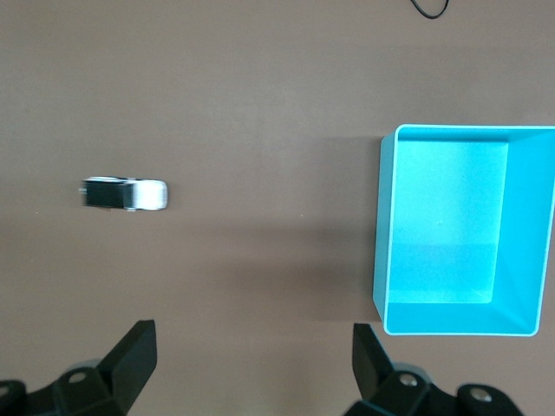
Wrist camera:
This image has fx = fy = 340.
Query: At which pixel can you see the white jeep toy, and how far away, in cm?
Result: [124, 195], 51.7 cm
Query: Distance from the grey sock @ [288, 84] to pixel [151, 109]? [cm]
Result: no grey sock visible
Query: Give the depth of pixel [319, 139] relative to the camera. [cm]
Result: 58.3 cm
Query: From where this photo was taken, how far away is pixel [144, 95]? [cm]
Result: 57.4 cm
